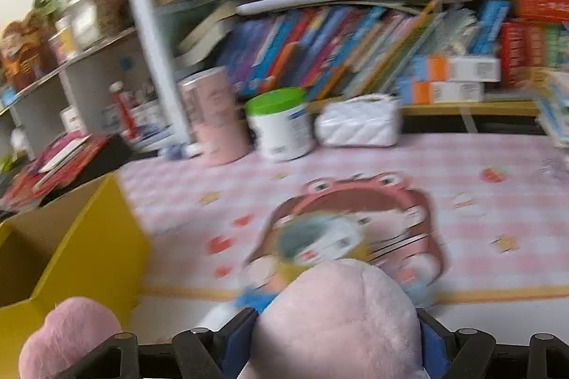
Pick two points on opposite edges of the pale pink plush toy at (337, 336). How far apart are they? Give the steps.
Physical size ≈ 5.9 cm
Edges: (252, 339), (420, 335)
Apparent size = √((420 − 252)² + (339 − 335)²) = 168 px
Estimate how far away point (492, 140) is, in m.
0.51
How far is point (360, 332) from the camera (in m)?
0.11
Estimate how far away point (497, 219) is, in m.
0.36
